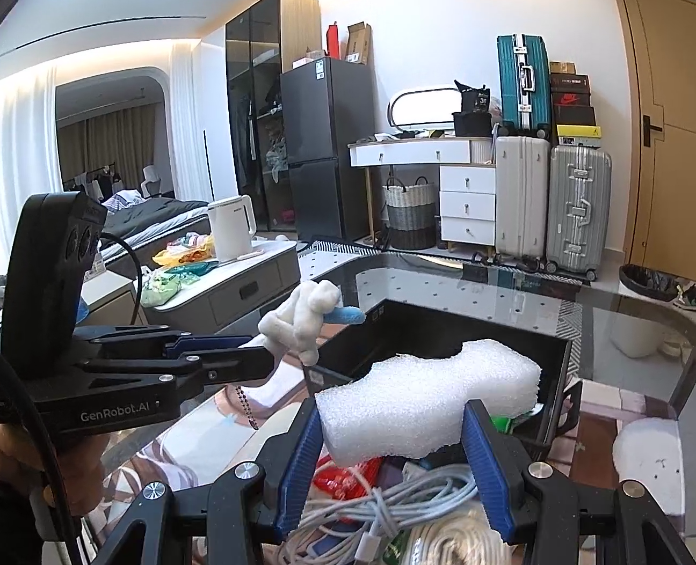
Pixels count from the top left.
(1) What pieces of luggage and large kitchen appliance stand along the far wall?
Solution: Suitcases and a dark fridge
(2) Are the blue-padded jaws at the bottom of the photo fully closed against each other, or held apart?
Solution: Held apart
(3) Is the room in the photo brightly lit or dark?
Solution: Brightly lit
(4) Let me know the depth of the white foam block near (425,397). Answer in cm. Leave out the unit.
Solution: 11.1
